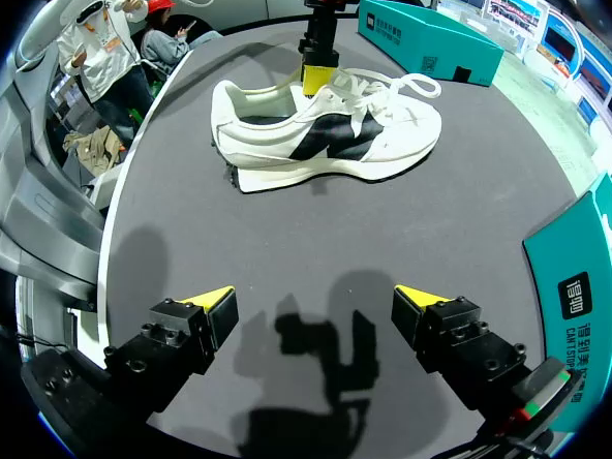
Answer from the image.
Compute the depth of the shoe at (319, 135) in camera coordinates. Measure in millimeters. 198 mm
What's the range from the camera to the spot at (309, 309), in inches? 8.0 in
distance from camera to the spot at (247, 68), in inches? 16.3 in
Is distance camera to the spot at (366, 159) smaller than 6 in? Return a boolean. false
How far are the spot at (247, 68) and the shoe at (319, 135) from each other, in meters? 0.400 m
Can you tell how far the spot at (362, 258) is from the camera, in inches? 8.6 in
